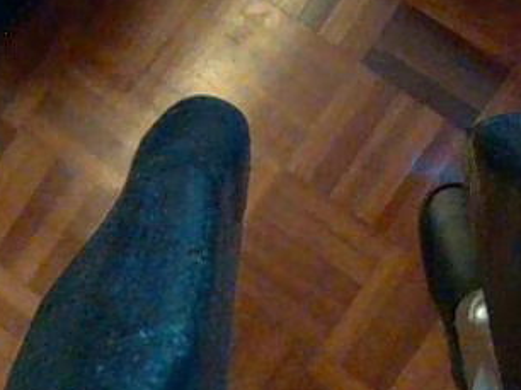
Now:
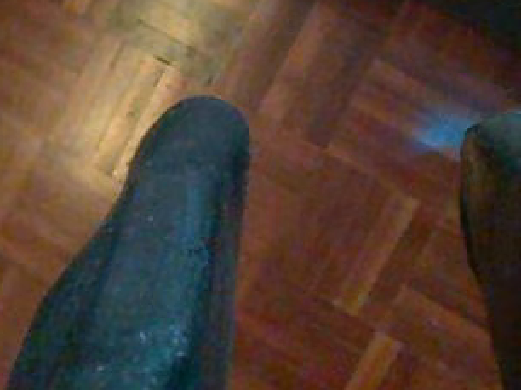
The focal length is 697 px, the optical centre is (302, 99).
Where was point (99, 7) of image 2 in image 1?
[356, 39]
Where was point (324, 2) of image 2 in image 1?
out of view
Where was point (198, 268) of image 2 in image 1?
on the gripper
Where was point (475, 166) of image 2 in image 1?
on the gripper
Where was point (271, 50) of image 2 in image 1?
out of view
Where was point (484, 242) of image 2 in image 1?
on the gripper
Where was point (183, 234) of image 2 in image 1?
on the gripper
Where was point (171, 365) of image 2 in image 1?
on the gripper
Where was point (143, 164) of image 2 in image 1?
on the gripper
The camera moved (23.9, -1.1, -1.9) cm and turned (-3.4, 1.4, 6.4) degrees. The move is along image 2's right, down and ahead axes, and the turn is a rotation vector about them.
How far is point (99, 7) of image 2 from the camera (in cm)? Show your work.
In image 1: (356, 39)
Lens distortion: small
With the camera's turn undone = (356, 39) rotated by (3.4, -1.4, -6.4) degrees = (330, -7)
Shift in x = 330 - 99 = 231 px
Pixels from centre = 330 - 302 = 28 px
Depth = (focal length * move right - pixels from centre * move ahead) / shift = (697 * 23.9 - 28 * (-1.9)) / 231 = (16658.3 - (-53.2)) / 231 = 16711.5 / 231 = 72.3 cm
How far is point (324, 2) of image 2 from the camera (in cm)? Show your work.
In image 1: out of view, so can't triangulate
Depth ≈ 69.7 cm
